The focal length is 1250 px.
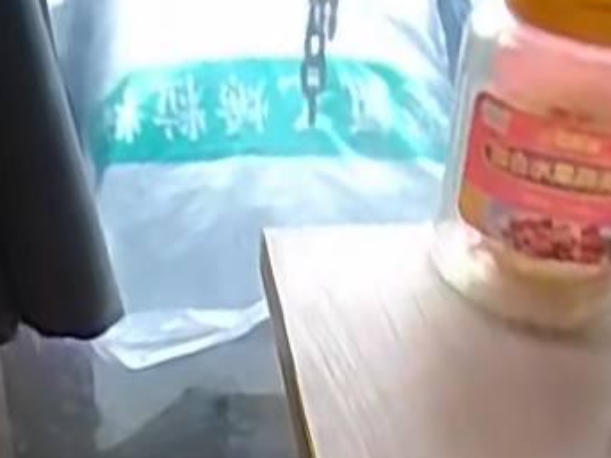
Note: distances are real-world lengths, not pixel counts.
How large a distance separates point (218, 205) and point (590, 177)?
0.645m

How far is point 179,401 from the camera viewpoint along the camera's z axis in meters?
1.149

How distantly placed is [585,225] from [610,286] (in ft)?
0.152

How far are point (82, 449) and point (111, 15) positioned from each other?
1.694 feet

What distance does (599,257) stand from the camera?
0.576m

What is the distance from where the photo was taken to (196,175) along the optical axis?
112.8 cm

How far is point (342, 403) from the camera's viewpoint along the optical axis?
534mm

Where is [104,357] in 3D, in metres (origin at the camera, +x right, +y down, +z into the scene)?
(-0.172, 0.110, 1.071)

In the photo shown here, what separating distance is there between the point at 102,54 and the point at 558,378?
1.065 meters

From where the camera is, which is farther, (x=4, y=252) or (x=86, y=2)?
(x=86, y=2)

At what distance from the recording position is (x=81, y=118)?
109.9 centimetres

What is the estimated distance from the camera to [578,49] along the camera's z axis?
567mm

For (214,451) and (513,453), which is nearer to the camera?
(513,453)

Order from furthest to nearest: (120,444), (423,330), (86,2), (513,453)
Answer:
(86,2) > (120,444) > (423,330) > (513,453)

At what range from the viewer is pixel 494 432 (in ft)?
1.737

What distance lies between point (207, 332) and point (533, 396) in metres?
0.579

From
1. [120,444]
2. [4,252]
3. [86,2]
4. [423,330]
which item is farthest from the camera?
[86,2]

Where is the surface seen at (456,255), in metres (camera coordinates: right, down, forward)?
(0.077, 0.014, 0.635)

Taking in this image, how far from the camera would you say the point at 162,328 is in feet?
3.528

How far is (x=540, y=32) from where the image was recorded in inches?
21.66

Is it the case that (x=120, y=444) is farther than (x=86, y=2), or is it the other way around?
(x=86, y=2)

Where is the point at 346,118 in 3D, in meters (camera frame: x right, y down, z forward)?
(0.041, -0.109, 1.247)

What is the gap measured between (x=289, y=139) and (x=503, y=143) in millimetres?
738
